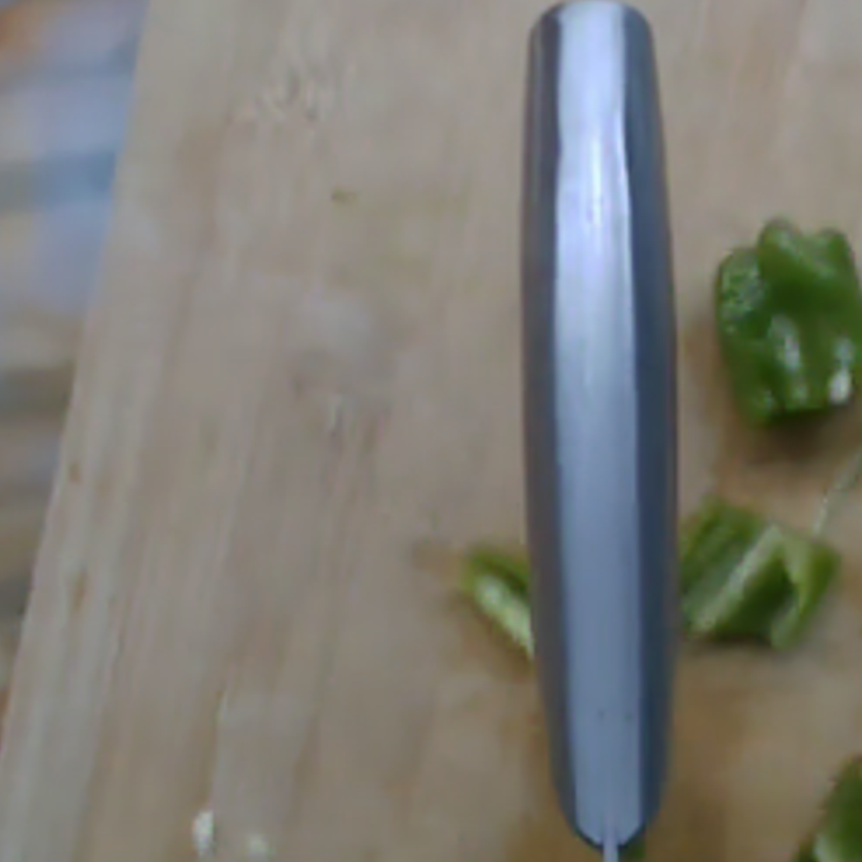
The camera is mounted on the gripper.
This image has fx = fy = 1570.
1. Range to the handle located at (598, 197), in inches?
Around 6.0 inches.
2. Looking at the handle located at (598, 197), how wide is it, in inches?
I'd put it at 0.6 inches.
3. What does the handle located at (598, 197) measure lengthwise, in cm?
It's about 8.5 centimeters long.
